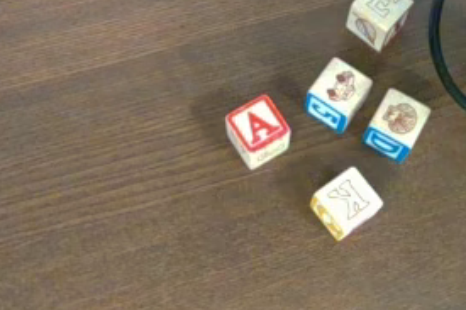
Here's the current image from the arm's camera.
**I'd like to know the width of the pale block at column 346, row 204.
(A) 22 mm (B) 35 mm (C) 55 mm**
B

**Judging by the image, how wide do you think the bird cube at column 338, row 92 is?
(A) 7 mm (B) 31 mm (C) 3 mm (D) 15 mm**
B

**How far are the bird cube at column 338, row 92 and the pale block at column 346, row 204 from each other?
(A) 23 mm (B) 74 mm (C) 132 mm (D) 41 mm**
B

